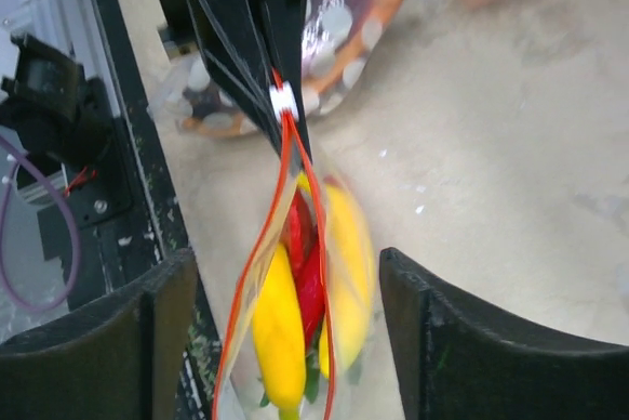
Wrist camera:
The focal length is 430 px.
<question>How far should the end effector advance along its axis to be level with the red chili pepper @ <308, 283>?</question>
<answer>roughly 0.094 metres</answer>
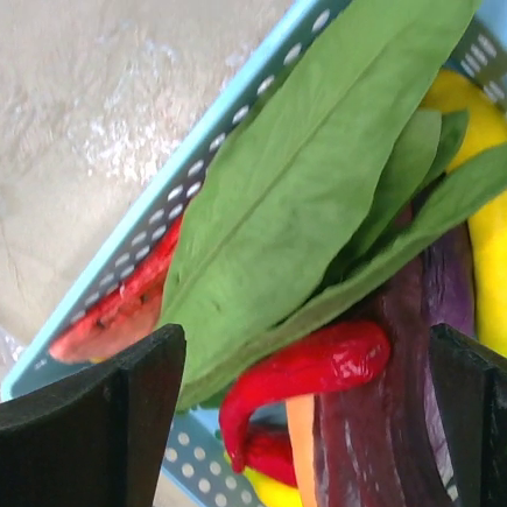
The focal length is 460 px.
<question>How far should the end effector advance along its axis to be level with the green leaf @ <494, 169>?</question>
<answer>roughly 0.030 metres</answer>
